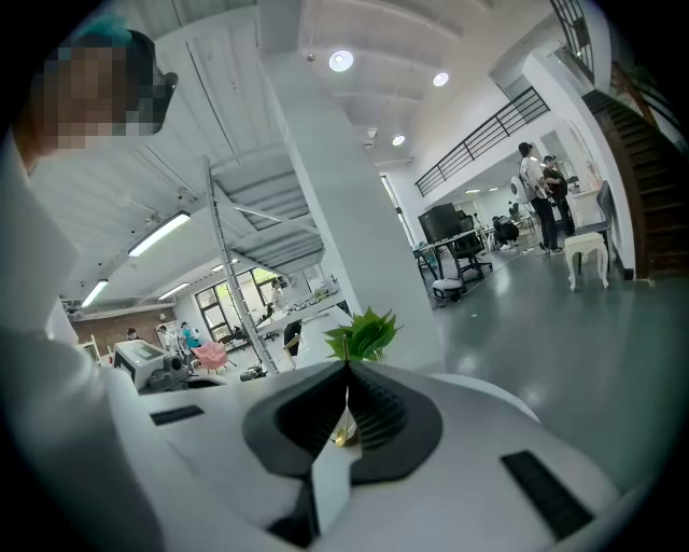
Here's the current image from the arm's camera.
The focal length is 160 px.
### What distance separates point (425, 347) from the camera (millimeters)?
around 539 millimeters

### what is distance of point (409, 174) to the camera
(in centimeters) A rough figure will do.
around 564 centimeters

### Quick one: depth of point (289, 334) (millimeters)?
around 2397 millimeters

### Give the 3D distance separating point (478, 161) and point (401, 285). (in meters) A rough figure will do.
around 5.58 meters

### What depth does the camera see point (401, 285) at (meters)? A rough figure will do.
around 0.52 meters

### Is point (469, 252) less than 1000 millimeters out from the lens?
no

